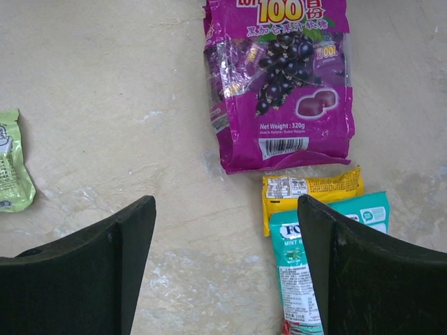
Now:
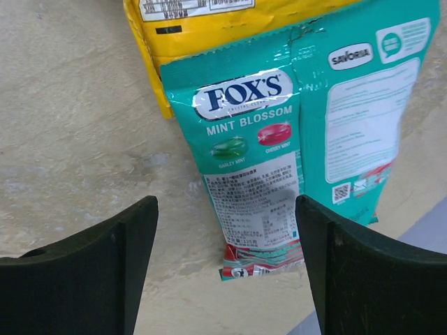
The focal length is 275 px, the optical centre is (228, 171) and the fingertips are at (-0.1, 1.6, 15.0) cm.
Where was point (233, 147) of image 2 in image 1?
[295, 253]
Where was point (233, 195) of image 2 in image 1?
[293, 280]
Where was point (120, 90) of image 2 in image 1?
[245, 222]
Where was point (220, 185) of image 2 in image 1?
[287, 273]
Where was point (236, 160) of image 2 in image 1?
[296, 260]
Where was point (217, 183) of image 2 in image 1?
[285, 272]
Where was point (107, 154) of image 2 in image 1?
[231, 251]
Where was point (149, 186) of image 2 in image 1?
[245, 274]
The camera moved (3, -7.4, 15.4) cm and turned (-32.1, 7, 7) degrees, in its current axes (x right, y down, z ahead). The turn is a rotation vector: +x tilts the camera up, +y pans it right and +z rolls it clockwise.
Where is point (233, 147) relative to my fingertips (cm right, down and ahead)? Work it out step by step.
Match in image 1: (295, 253)
Lens distortion: small
With the camera's turn undone = (295, 253) rotated by (32.1, -7, -7) degrees = (259, 88)
Parallax in y = 88 - 147 = -59 px
Pixels from centre = 88 - 171 = -83 px
Depth = (focal length * move down - pixels from centre * move ahead) / parallax = (275 * (-7.4) - (-83) * 15.4) / (-59) = (-2035 - (-1278.2)) / (-59) = -756.8 / (-59) = 12.8 cm
Right of the camera = (x - centre x) * depth / focal length = (233 - 228) * 12.8 / 275 = 0.2 cm
Down from the camera = (y - centre y) * depth / focal length = (147 - 171) * 12.8 / 275 = -1.1 cm
Offset = (right, down, depth) - fingertips = (0.2, -1.1, 12.8) - (-0.1, 1.6, 15.0) = (0.3, -2.7, -2.2) cm
Is that point where the fingertips would close? no
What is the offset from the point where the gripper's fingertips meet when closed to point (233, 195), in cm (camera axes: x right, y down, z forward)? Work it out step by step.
Match in image 1: (293, 280)
Lens distortion: small
With the camera's turn undone = (293, 280) rotated by (32.1, -7, -7) degrees = (258, 114)
Parallax in y = 114 - 195 = -81 px
Pixels from centre = 114 - 171 = -57 px
Depth = (focal length * move down - pixels from centre * move ahead) / parallax = (275 * (-7.4) - (-57) * 15.4) / (-81) = (-2035 - (-877.8)) / (-81) = -1157.2 / (-81) = 14.3 cm
Right of the camera = (x - centre x) * depth / focal length = (233 - 228) * 14.3 / 275 = 0.3 cm
Down from the camera = (y - centre y) * depth / focal length = (195 - 171) * 14.3 / 275 = 1.2 cm
Offset = (right, down, depth) - fingertips = (0.3, 1.2, 14.3) - (-0.1, 1.6, 15.0) = (0.4, -0.4, -0.7) cm
Is that point where the fingertips would close? yes
